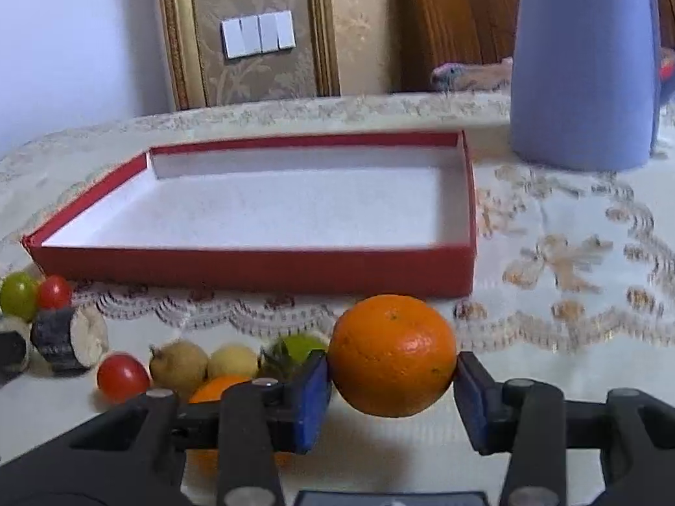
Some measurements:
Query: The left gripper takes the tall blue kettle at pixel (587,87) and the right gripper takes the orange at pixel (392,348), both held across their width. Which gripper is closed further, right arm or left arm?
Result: Right arm.
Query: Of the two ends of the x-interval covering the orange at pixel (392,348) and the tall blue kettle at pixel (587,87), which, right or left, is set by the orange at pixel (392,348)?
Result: Left.
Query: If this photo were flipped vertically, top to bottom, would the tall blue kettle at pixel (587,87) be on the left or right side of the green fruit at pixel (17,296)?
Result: Right.
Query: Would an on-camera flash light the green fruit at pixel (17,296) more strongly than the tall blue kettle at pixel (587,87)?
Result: Yes.
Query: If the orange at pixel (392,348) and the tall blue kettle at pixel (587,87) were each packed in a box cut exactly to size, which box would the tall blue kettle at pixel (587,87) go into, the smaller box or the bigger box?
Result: The bigger box.
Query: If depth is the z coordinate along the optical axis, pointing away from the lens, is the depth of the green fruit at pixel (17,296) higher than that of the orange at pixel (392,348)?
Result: Yes.
